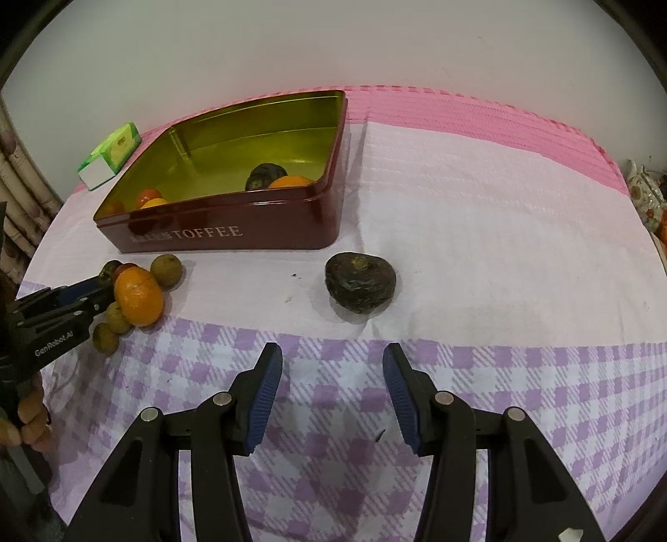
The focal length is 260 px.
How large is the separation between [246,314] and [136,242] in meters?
0.140

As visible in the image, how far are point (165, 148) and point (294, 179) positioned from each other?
9.49 inches

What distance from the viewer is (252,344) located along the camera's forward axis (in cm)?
13.9

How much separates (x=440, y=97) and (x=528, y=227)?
267 mm

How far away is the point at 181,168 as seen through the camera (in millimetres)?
264

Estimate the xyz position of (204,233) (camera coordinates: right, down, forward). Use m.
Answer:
(-0.090, -0.035, 0.163)

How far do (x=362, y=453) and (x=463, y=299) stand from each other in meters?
0.102

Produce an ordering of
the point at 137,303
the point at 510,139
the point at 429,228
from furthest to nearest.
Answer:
1. the point at 510,139
2. the point at 429,228
3. the point at 137,303

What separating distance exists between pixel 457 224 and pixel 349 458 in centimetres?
16.4

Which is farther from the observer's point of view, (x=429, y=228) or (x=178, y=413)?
(x=429, y=228)

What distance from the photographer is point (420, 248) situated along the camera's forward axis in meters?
0.157

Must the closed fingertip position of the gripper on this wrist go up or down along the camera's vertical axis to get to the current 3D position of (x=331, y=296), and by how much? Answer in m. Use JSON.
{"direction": "up", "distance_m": 0.030}

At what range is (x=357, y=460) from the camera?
0.331 ft

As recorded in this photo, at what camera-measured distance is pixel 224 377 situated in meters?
0.130

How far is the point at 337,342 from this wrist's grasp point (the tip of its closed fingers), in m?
0.007

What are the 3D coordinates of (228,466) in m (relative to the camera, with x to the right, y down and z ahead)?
(-0.026, 0.047, 0.049)

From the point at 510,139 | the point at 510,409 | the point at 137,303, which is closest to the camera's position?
the point at 510,409

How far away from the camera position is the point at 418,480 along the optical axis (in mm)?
91

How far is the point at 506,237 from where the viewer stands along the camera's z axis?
155mm

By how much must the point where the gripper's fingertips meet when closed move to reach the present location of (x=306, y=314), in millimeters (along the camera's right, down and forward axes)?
(-16, -19, 16)

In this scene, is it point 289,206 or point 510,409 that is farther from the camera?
point 289,206

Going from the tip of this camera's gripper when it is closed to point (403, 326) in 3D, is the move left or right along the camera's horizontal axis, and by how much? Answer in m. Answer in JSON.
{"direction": "right", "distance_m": 0.037}

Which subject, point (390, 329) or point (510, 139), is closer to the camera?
point (390, 329)

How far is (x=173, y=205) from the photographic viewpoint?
0.456 feet

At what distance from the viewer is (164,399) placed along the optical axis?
0.124 metres

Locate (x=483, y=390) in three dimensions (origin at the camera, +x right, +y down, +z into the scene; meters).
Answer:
(0.080, 0.057, 0.109)

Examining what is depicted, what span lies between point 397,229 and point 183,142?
30.5 centimetres
